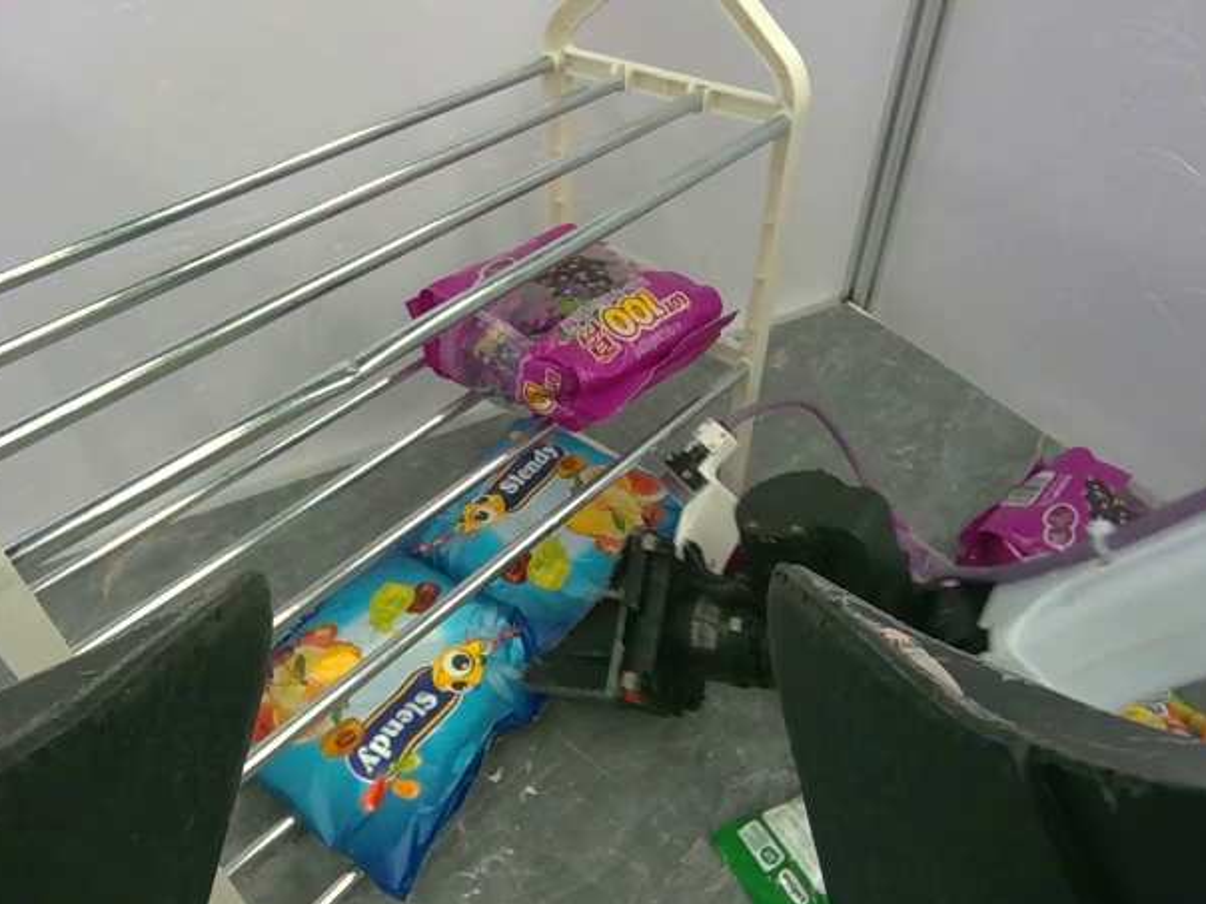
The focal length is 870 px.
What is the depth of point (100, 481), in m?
0.75
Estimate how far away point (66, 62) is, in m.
0.56
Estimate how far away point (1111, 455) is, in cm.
79.1
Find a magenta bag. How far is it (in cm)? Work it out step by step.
Position in the image: (1075, 493)
Edge pixels: (961, 542), (1129, 473)
Size in the image = √((1129 - 961)² + (542 - 473)²) = 182 px
Actual size ≈ 14.2 cm
Distance = focal length × actual size / size in the image = 870 × 14.2 / 182 = 67.9 cm
